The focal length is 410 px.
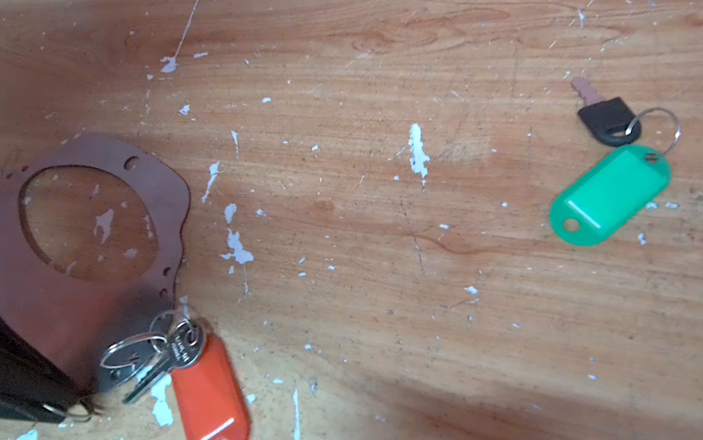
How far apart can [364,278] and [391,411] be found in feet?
0.156

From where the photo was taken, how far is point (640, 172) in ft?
0.495

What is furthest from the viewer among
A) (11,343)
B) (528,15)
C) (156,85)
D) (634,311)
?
(156,85)

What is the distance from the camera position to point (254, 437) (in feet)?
0.463

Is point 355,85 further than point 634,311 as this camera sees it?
Yes

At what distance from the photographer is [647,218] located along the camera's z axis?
146mm

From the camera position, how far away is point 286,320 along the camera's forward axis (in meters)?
0.160

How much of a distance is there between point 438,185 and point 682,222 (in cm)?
8.8

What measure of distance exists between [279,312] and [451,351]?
69 mm

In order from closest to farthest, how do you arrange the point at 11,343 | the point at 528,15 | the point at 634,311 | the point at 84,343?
the point at 634,311, the point at 11,343, the point at 84,343, the point at 528,15

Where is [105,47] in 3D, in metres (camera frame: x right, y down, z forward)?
(-0.171, -0.111, 0.295)

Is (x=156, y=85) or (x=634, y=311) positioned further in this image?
(x=156, y=85)

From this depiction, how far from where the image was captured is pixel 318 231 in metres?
0.177

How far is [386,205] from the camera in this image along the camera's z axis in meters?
0.175

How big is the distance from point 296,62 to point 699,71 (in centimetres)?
19.1

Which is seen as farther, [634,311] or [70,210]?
[70,210]

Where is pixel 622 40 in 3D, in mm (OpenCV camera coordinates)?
(125, -77, 189)

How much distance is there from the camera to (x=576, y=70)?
187 mm

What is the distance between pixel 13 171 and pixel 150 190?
0.106 m

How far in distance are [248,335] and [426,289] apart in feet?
0.237

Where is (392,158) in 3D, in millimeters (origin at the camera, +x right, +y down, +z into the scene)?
(19, -26, 187)

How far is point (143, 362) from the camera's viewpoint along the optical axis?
0.546ft

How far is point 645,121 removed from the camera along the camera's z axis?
16.6cm
